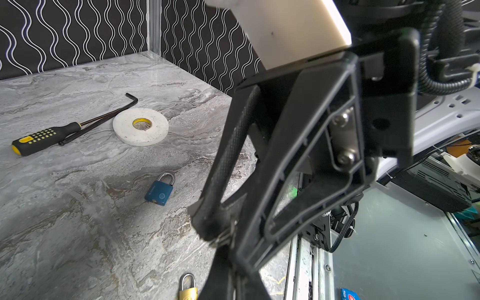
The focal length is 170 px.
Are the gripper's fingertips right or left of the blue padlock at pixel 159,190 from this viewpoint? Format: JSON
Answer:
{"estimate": "right"}
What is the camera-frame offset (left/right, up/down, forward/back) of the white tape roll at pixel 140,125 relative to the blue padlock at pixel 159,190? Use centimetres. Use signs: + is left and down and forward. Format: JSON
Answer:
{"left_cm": 9.3, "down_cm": -12.0, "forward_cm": 10.2}
